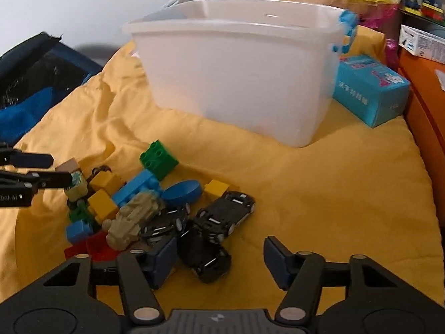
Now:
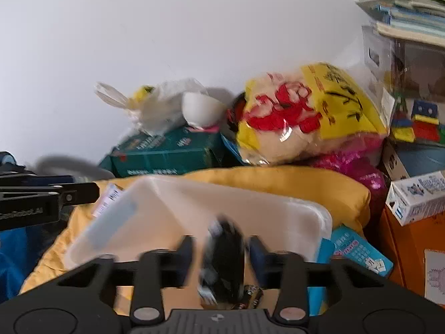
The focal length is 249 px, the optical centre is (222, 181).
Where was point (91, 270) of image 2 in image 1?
on the gripper
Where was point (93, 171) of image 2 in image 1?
hidden
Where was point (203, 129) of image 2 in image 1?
hidden
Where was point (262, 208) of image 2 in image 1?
[297, 12]
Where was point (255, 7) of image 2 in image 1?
out of view
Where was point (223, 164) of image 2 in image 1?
hidden
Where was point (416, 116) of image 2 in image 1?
[423, 4]
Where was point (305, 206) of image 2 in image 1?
[333, 7]
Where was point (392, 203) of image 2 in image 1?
[403, 42]
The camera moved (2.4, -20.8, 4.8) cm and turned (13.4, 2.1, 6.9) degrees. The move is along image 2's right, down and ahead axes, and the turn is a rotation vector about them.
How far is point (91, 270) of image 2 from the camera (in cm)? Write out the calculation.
Match in image 1: it moves with the camera, so can't triangulate
Estimated depth ≈ 7.6 cm
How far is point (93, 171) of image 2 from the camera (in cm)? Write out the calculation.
Match in image 1: hidden, so can't triangulate
Estimated depth ≈ 91.4 cm
